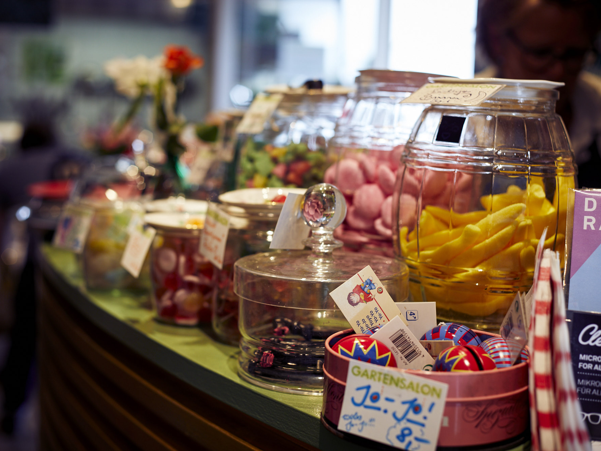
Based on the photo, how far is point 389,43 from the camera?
162 inches

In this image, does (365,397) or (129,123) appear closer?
(365,397)

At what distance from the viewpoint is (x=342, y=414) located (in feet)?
2.14

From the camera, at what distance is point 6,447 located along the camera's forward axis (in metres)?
2.98

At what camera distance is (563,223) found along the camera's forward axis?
2.89 ft

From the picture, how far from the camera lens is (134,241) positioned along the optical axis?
4.24 ft

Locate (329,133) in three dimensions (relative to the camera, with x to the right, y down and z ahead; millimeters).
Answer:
(65, -205, 1293)

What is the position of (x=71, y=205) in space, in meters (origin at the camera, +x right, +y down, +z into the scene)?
(-0.66, -0.06, 1.66)

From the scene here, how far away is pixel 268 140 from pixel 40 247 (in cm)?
125

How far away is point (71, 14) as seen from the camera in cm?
619

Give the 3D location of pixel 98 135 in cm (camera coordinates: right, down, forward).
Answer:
(-133, -59, 380)

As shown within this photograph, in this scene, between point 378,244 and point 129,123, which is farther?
point 129,123

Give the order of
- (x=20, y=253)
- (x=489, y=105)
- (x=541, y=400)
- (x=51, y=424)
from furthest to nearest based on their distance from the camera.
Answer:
(x=20, y=253) → (x=51, y=424) → (x=489, y=105) → (x=541, y=400)

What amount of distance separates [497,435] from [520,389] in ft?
0.19

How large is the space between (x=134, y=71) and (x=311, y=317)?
4.72ft

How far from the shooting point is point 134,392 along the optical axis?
3.78 feet

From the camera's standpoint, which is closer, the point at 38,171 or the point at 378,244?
the point at 378,244

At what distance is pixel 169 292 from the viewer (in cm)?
118

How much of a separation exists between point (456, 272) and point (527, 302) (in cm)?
15

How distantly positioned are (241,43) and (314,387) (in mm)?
5468

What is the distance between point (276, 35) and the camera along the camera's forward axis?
5.56m

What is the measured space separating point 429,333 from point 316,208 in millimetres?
246

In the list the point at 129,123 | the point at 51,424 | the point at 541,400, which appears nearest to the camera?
the point at 541,400
